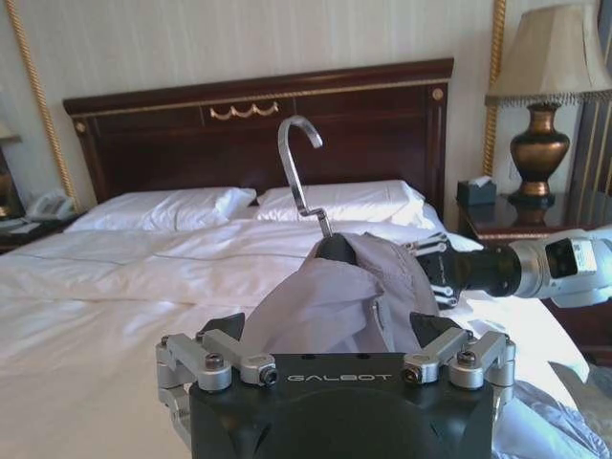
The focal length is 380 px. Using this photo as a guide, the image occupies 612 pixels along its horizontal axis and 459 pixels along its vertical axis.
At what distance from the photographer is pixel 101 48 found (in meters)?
1.91

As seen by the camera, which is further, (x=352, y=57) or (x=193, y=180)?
(x=193, y=180)

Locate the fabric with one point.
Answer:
[325,297]

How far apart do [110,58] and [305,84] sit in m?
1.04

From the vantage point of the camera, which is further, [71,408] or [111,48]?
[111,48]

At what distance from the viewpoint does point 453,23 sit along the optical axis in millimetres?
1620

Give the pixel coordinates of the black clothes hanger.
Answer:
[335,247]

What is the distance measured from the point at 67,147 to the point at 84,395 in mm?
1904

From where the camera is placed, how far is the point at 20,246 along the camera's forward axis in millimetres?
1758

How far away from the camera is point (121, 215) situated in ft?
5.75

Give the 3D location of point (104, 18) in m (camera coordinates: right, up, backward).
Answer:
(-1.013, 1.075, -1.858)

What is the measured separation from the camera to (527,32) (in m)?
1.37

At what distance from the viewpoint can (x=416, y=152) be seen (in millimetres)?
1793

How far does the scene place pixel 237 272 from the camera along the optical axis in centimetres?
105.6

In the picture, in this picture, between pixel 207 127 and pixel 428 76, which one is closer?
pixel 428 76

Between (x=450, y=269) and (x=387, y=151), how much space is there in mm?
1434

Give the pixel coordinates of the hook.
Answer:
(291, 170)

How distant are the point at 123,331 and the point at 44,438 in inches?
11.54

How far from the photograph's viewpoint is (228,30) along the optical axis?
1.78m

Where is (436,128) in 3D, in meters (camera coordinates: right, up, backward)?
(0.591, 0.487, -1.730)

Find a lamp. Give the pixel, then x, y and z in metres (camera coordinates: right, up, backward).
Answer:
(545, 96), at (0.836, 0.487, -1.316)
